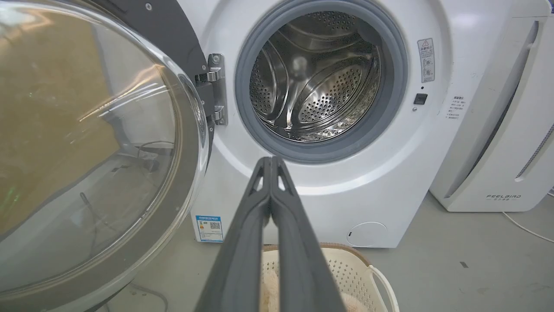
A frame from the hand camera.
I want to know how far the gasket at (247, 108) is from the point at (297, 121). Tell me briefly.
From the gasket at (247, 108) to the point at (297, 121) it is 42.5 cm.

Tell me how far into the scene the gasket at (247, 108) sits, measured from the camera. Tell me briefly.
From the lens, the gasket at (247, 108) is about 44.2 cm away.

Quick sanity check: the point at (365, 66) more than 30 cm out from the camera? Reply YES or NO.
YES

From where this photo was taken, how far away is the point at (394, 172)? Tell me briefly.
The point at (394, 172) is at a depth of 49.1 cm.

